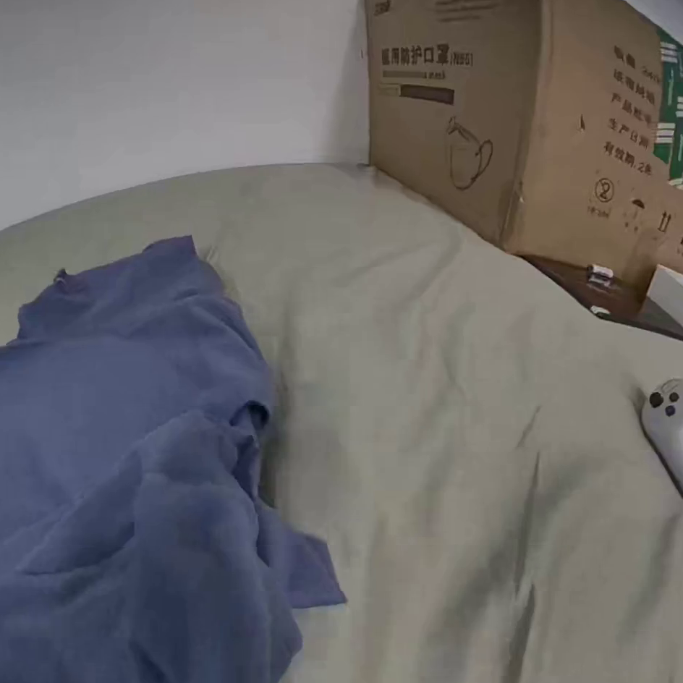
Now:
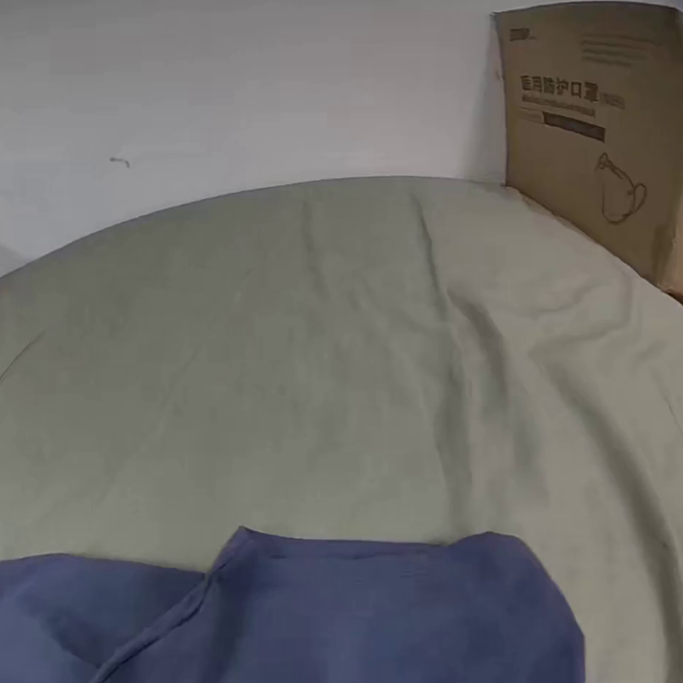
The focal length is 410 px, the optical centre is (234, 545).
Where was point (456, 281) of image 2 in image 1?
[225, 271]
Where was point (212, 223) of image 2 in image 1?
[45, 236]
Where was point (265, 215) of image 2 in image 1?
[92, 222]
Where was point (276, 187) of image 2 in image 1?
[125, 188]
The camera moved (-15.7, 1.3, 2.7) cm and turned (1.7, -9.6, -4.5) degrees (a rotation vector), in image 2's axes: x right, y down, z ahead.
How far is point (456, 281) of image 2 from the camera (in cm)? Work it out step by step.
In image 1: (225, 271)
Lens distortion: too large to triangulate
Depth ≈ 32.5 cm
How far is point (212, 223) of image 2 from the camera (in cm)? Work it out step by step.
In image 1: (45, 236)
Lens distortion: too large to triangulate
Depth ≈ 58.0 cm
